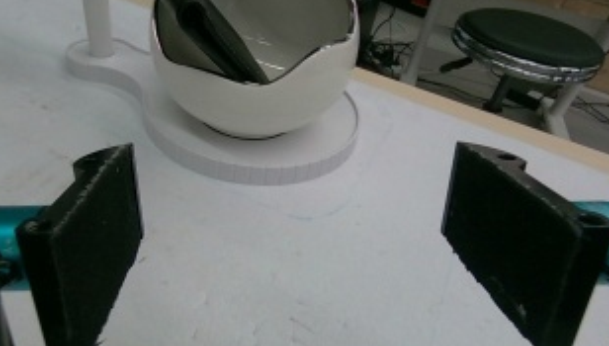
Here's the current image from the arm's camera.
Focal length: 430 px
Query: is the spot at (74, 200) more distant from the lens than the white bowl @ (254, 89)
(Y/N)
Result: N
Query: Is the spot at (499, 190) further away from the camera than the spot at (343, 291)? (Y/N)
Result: N
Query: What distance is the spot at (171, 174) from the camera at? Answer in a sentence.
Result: The spot at (171, 174) sits about 11 in away.
